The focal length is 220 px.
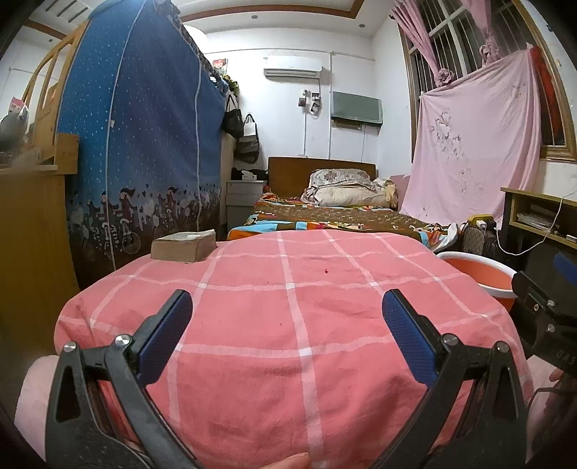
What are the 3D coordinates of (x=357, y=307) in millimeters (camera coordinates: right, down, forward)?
(74, 78, 207)

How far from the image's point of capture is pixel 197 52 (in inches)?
41.46

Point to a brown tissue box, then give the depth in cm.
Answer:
(184, 245), 33.1 cm

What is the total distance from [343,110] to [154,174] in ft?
8.357

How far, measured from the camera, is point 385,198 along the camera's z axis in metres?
2.259

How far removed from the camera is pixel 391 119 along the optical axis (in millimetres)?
2277

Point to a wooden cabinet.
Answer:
[32, 235]

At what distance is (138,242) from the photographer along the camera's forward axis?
0.773 metres

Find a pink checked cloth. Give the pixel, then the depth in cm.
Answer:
(289, 325), 18.5 cm

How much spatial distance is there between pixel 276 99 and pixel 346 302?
9.819 feet

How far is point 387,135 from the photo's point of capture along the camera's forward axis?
2.436 meters

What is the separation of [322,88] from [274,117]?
790 mm

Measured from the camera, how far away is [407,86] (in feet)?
5.804

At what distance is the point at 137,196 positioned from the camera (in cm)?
76.0

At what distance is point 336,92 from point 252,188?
173.5 cm

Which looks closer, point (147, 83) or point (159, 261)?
point (159, 261)

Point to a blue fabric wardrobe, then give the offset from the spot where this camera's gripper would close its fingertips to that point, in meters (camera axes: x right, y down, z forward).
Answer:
(144, 144), offset (-0.599, -0.400, 0.631)

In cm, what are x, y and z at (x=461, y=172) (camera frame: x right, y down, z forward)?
(128.8, -41.9, 119.5)

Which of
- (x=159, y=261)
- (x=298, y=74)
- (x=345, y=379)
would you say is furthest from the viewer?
(x=298, y=74)

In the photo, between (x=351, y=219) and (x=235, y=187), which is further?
(x=235, y=187)

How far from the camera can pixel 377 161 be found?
2748 mm

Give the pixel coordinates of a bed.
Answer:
[343,217]
